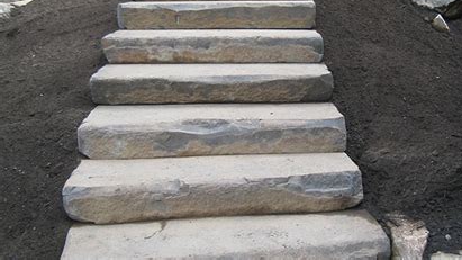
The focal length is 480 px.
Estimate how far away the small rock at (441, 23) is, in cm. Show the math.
Opposite edges: (435, 15), (448, 32)
Physical span ~ 15.0 cm
Apparent span = sqrt((448 - 435)**2 + (32 - 15)**2) = 21 px
Depth = focal length * physical span / apparent span = 480 * 15.0 / 21 = 342.9 cm
